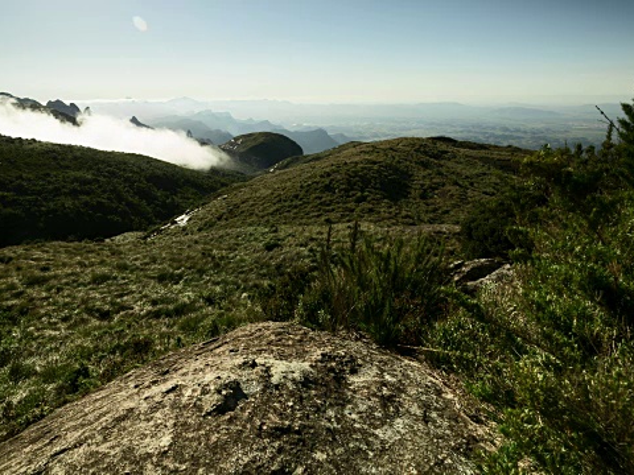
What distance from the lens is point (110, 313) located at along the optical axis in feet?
40.3

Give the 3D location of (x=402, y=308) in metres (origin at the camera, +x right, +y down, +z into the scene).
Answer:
(0.99, 0.83, 4.38)

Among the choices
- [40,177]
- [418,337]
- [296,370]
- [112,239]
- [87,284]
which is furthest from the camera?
[40,177]

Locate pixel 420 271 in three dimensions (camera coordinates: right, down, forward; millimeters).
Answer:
(1316, 436, 4806)

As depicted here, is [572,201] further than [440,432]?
Yes

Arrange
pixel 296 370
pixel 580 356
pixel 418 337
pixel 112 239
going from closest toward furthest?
1. pixel 580 356
2. pixel 296 370
3. pixel 418 337
4. pixel 112 239

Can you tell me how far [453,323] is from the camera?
12.0ft

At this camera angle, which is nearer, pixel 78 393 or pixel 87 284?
pixel 78 393

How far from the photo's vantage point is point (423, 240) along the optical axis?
511 centimetres

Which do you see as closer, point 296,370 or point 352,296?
point 296,370

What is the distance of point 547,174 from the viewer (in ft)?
17.1

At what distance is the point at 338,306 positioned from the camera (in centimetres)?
453

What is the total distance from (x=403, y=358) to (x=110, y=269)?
18.5 metres

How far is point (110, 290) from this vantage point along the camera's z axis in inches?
582

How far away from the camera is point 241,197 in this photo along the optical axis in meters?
43.9

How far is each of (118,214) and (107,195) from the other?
6.00 m

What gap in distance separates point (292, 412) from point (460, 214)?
106 feet

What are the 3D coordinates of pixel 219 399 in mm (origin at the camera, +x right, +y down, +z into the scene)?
(-731, 1210, 2671)

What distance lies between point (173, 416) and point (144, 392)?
75 cm

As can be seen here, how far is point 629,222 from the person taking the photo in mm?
3032

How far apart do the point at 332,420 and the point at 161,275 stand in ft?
53.1

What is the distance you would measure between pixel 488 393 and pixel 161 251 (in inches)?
888

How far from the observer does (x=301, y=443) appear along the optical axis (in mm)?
2364
